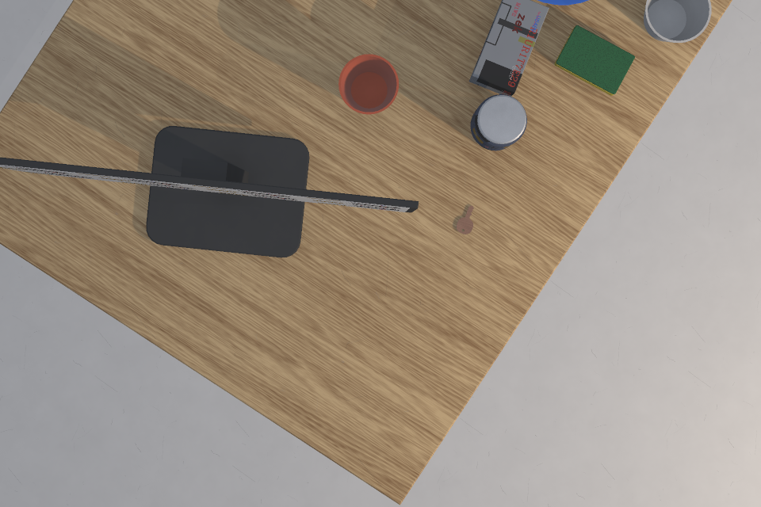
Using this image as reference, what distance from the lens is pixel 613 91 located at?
1.916 metres

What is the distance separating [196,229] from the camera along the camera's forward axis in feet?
6.344

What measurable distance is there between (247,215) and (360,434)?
0.351 metres

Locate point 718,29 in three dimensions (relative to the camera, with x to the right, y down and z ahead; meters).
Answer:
(0.670, -0.444, 2.708)

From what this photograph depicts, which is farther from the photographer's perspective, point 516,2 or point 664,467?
point 664,467

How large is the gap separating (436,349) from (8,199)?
64.5cm

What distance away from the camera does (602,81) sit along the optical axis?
1916 mm

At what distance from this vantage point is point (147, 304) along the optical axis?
1.945 meters

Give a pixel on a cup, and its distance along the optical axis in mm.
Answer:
[369, 84], 1936 mm

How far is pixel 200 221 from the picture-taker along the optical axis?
1.933 metres

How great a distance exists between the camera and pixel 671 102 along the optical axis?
2710mm

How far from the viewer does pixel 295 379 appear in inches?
76.64

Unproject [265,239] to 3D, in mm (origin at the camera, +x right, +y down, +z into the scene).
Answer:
(-162, -20, 1934)

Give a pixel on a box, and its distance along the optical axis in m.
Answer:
[509,45], 1.866 m

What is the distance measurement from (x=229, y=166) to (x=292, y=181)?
254 millimetres

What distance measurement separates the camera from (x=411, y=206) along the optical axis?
151.3cm

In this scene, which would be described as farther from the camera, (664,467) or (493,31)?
(664,467)

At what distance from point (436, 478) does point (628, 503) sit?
0.385 meters
